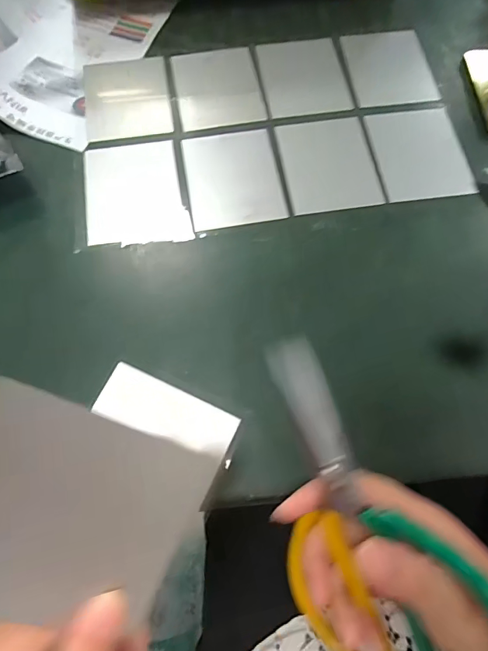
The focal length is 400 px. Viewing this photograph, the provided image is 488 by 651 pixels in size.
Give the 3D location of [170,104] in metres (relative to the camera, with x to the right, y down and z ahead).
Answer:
(-0.071, -0.213, 0.387)

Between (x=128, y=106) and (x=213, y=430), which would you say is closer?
(x=213, y=430)

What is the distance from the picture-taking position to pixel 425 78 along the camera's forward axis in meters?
0.39

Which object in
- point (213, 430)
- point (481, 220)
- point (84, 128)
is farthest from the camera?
point (84, 128)

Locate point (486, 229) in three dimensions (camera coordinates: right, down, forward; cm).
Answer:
(20.3, -8.0, 33.5)

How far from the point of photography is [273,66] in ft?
1.31

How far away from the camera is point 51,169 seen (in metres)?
0.35

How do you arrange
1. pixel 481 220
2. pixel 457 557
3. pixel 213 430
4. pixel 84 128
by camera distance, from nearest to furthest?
1. pixel 457 557
2. pixel 213 430
3. pixel 481 220
4. pixel 84 128

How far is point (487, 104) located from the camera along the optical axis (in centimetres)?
37.8

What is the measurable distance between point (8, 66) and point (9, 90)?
0.97 inches

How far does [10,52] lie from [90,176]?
155 mm

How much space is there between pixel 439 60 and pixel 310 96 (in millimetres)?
153

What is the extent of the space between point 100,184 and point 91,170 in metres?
0.02

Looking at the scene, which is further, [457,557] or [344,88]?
[344,88]

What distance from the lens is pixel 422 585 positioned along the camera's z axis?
17.4 centimetres

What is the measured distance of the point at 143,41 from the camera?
0.41m

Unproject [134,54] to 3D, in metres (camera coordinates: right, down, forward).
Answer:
(-0.111, -0.275, 0.407)

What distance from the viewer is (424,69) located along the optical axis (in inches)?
15.49

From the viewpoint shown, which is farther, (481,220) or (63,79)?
(63,79)

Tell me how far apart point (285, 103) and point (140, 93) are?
14.1cm

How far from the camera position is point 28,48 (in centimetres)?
39.1

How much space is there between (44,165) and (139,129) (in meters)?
0.09

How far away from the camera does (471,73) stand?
1.304ft
